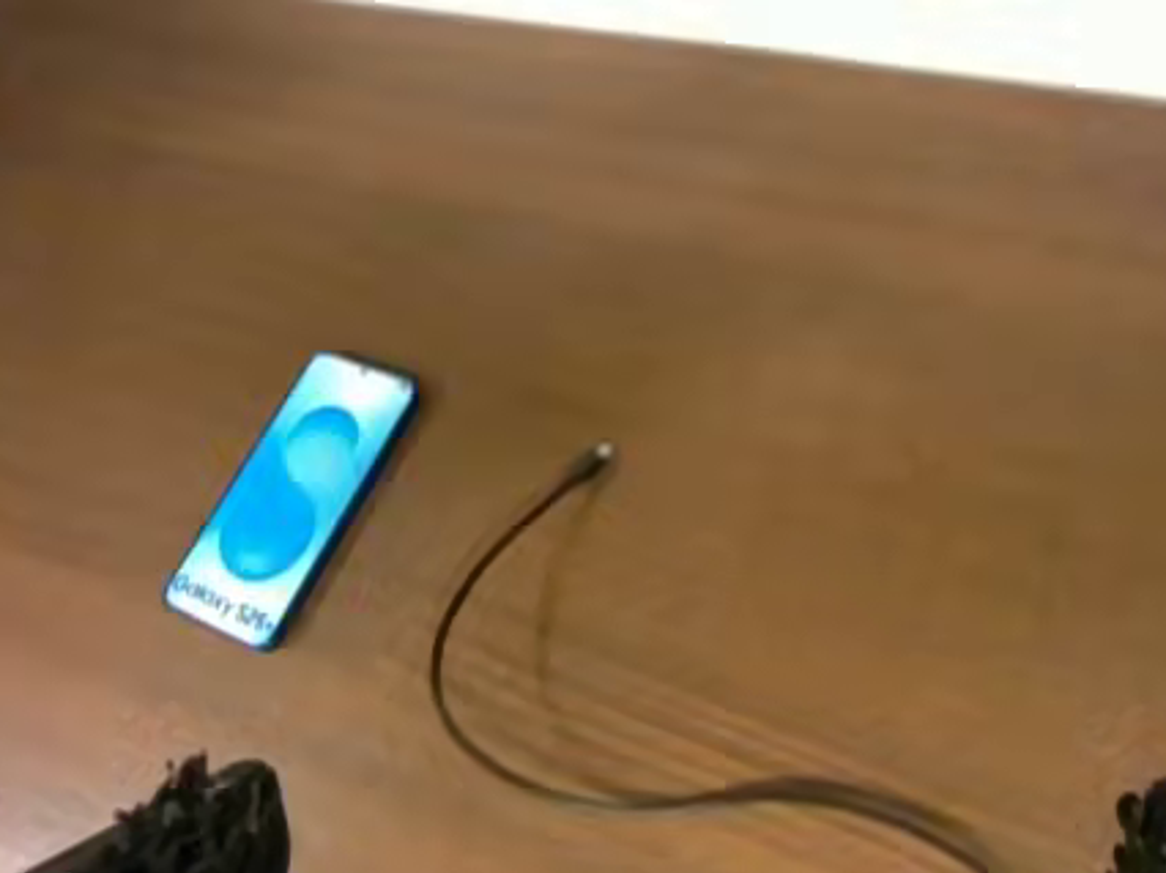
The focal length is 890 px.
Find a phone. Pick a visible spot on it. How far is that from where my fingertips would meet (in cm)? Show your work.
Where the fingertips would meet: at (715, 815), depth ≈ 9.5 cm
Phone: at (272, 532), depth ≈ 46.1 cm
Ahead = object depth - fingertip depth = 46.1 - 9.5 = 36.6 cm
Right of the fingertips ≈ -23.1 cm
Down from the fingertips ≈ -1.3 cm
Total distance = √(ahead² + right² + down²) = √(36.6² + (-23.1)² + (-1.3)²) = 43.3 cm
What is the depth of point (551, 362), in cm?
48.3
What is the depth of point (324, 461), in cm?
47.2
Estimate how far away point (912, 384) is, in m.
0.445
